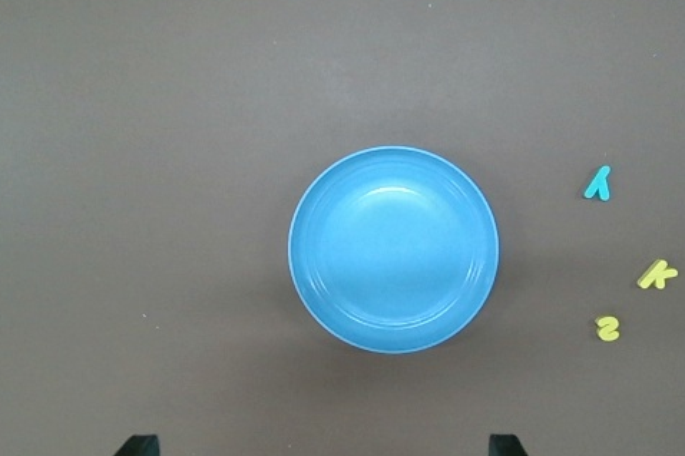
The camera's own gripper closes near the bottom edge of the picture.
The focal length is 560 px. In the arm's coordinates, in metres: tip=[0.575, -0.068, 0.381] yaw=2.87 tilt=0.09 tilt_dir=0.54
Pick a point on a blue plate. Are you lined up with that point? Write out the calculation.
Blue plate: pixel (393, 231)
Going straight down, the gripper lands at: (375, 240)
Offset right in the picture ≈ 0.017 m
Offset up in the picture ≈ 0.009 m
Picture right, in the arm's axes = (cos(yaw), sin(yaw)) = (cos(2.87), sin(2.87)) = (-0.963, 0.268)
Picture up, in the arm's axes = (-sin(yaw), cos(yaw)) = (-0.268, -0.963)
Move = offset right · picture right + offset up · picture up = 0.017 · (-0.963, 0.268) + 0.009 · (-0.268, -0.963) = (-0.019, -0.004) m
Goal = tip + move = (0.575, -0.068) + (-0.019, -0.004) = (0.556, -0.072) m
Length of the move = √((-0.019)² + (-0.004)²) = 0.019 m
Lined up (within 0.02 m)? 0.019 < 0.02, so yes
